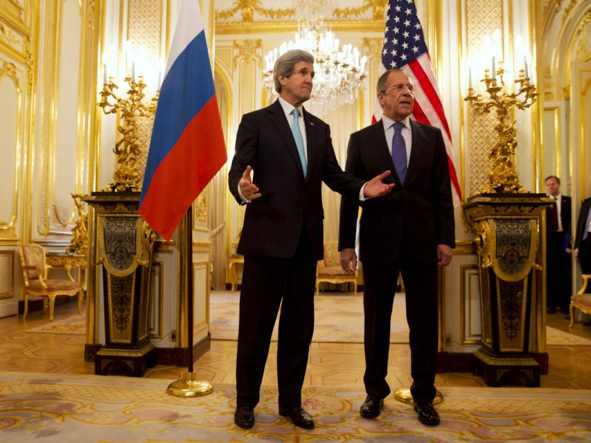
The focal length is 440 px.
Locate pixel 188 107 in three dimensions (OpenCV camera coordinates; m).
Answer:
(-0.59, -0.63, 2.45)

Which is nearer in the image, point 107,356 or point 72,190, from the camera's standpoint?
point 107,356

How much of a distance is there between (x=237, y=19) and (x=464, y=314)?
7.62 metres

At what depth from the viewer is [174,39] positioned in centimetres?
248

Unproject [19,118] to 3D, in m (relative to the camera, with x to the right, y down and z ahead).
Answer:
(-3.37, -1.26, 5.47)

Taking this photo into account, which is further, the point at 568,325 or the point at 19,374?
the point at 568,325

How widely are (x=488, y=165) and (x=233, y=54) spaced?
6.82 meters

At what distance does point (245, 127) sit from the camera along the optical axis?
6.57 feet

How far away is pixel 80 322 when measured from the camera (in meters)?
4.84

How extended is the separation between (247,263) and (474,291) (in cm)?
180

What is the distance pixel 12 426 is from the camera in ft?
6.51

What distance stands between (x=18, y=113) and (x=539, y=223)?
575 centimetres

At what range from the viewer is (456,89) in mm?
3155

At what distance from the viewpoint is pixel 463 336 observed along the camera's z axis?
3.01 m

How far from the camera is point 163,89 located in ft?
8.08

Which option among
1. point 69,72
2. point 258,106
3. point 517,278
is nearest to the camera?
point 517,278

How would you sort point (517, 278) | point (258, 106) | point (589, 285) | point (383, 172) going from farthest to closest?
1. point (258, 106)
2. point (589, 285)
3. point (517, 278)
4. point (383, 172)

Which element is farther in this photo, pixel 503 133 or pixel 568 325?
pixel 568 325

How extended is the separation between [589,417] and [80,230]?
18.7 feet

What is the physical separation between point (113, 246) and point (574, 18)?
699 cm

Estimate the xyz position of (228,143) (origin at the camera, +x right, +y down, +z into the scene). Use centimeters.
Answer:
(-126, -148, 845)

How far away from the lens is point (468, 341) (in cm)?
301

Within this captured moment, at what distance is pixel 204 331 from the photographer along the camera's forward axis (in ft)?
11.6
